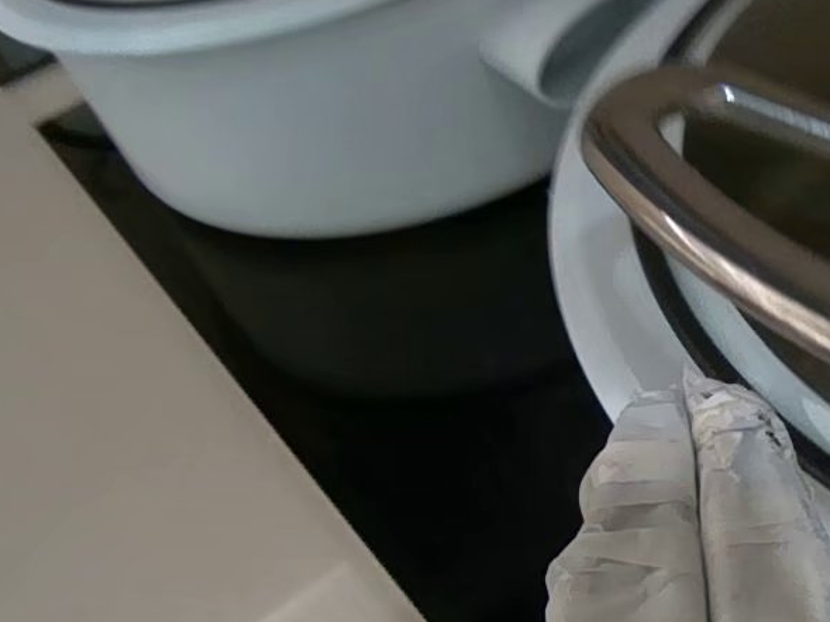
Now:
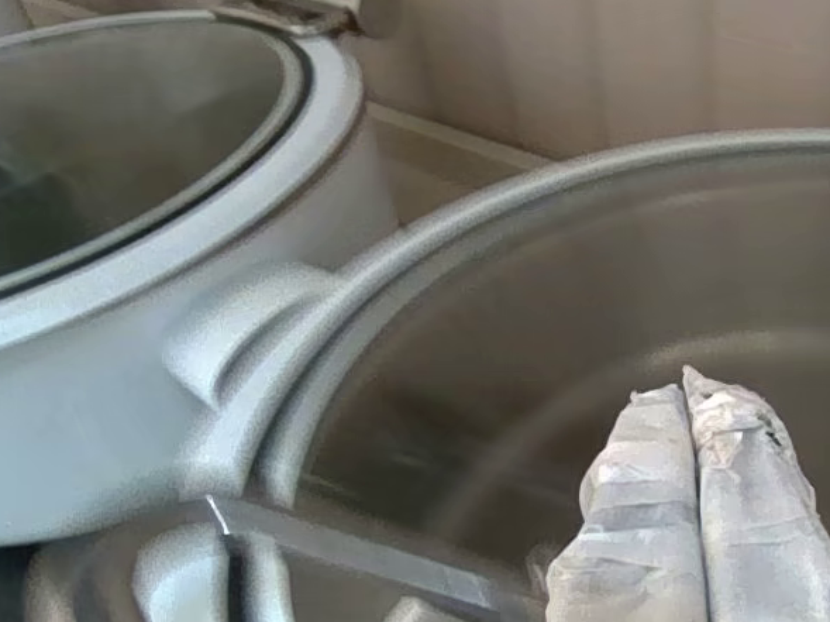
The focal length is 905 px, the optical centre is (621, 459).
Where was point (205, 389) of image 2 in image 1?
[530, 80]
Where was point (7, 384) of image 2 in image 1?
[340, 58]
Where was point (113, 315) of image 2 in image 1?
out of view
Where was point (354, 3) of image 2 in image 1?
out of view
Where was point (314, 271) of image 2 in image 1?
out of view
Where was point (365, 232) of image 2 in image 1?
out of view
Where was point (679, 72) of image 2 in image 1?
out of view
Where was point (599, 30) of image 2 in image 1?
out of view
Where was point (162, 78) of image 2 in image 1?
out of view
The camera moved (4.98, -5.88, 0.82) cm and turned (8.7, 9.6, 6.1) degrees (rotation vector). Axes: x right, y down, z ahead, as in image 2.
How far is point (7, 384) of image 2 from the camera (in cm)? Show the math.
Same point in image 1: (340, 58)
Lens distortion: too large to triangulate
Depth by eye ≈ 33.2 cm
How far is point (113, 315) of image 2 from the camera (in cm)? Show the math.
Same point in image 1: out of view, so can't triangulate
Depth by eye ≈ 33.6 cm
